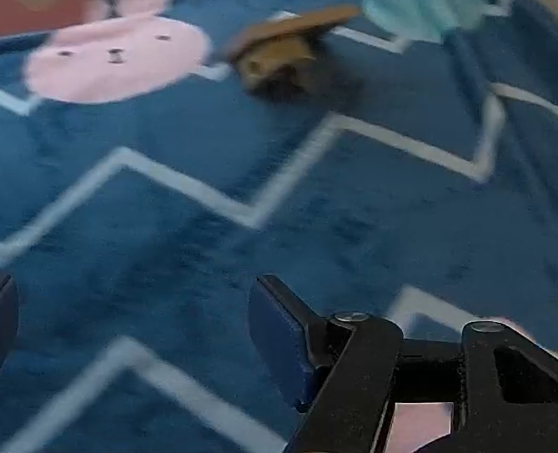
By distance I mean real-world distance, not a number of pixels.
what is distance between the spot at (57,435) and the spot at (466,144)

308 mm

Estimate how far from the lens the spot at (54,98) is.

454 mm

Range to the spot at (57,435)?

268 mm

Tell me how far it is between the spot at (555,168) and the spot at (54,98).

372 mm

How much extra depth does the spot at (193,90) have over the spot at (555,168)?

69 mm

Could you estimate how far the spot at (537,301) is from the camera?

323 mm

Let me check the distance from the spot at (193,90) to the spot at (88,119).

82 mm

